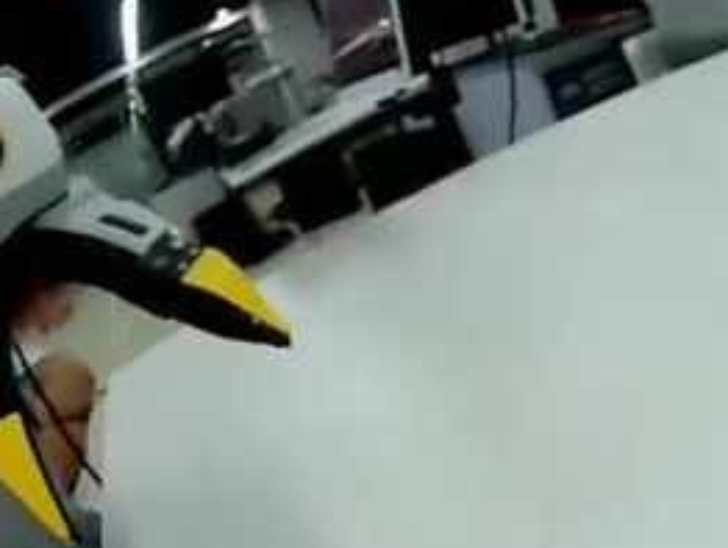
What's the camera's distance to pixel (109, 399)? -> 48.8 centimetres
What is the distance between the camera and pixel (493, 418)? -> 25.1 centimetres
Straight-line distance, pixel (493, 418) to pixel (704, 132)? -> 41.1 centimetres
So how far is pixel (320, 315) from pixel (6, 107)? -> 28.8 centimetres
